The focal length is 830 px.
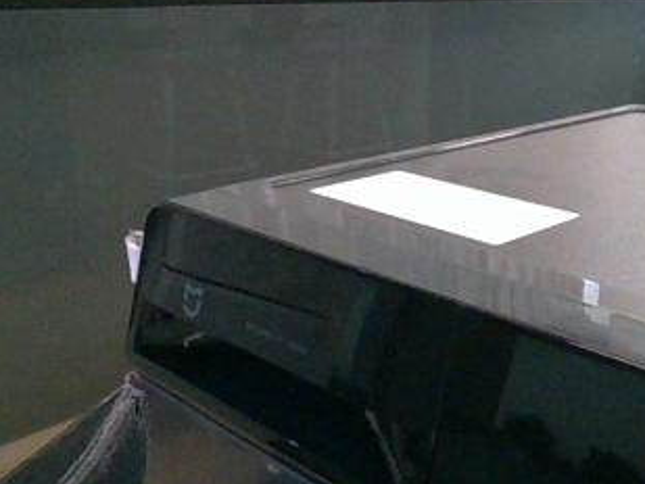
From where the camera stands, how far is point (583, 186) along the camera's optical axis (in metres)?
0.501

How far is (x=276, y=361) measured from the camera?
0.411 meters

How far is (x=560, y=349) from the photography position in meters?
0.285

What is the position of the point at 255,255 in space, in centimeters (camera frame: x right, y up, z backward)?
(-3.2, -0.7, -41.8)

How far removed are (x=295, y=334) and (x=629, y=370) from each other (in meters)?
0.177

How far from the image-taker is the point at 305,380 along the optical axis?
1.294 feet

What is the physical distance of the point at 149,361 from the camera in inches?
19.65

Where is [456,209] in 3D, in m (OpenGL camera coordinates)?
(0.074, 0.018, -0.454)

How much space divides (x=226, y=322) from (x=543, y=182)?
0.216 meters

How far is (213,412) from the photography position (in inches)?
17.92

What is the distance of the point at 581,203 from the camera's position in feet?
1.519

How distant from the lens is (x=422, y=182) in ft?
1.669

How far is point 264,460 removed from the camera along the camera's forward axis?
1.382ft

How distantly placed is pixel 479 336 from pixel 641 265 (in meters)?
0.102

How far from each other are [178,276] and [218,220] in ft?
0.158

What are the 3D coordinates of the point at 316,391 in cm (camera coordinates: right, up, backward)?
(-0.2, -7.0, -39.4)
